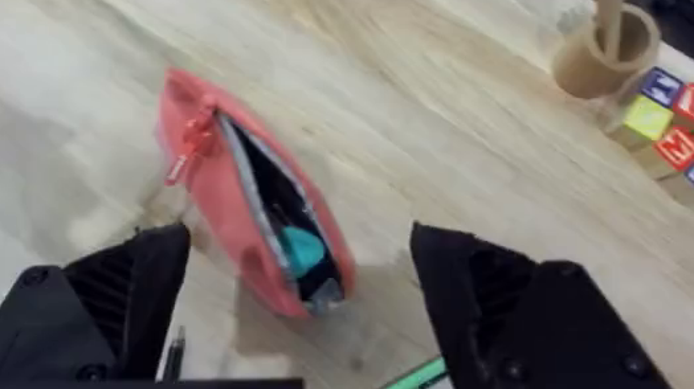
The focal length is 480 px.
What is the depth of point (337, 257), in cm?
34.6
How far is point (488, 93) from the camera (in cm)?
44.1
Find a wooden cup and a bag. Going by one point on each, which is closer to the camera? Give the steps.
Wooden cup: pixel (609, 50), depth ~ 39.1 cm
Bag: pixel (252, 209), depth ~ 33.8 cm
Depths: 33.8 < 39.1
Answer: bag
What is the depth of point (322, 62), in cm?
45.2
